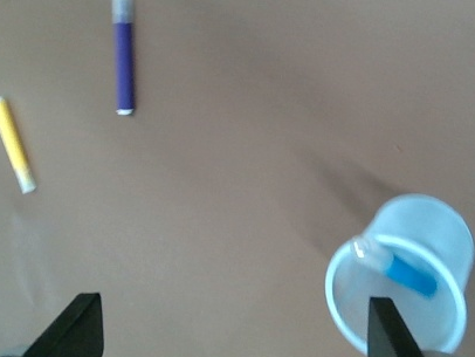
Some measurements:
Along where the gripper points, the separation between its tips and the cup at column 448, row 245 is 136 mm.
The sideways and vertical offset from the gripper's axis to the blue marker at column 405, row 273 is 109 mm to the right and 52 mm down.
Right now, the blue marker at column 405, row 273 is 194 mm from the gripper tips.
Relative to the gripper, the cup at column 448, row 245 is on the right.
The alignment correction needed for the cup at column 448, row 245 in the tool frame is 133 mm to the right and 26 mm down.
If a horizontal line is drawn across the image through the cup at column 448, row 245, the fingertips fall below it.
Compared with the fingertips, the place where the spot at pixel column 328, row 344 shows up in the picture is lower.
